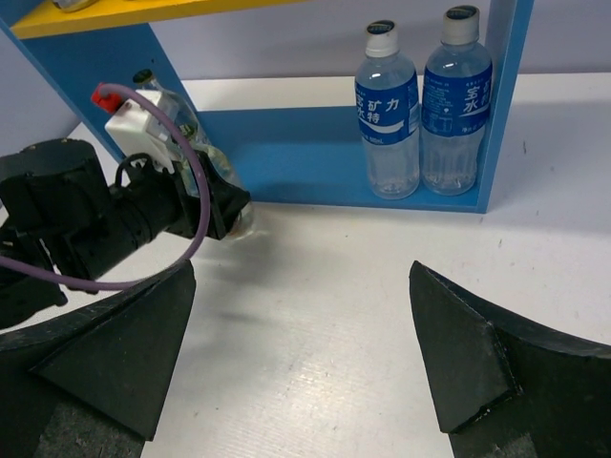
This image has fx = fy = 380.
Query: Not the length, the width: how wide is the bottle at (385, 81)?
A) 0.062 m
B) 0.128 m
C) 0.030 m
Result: A) 0.062 m
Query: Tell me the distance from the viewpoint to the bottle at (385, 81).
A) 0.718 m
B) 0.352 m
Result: B) 0.352 m
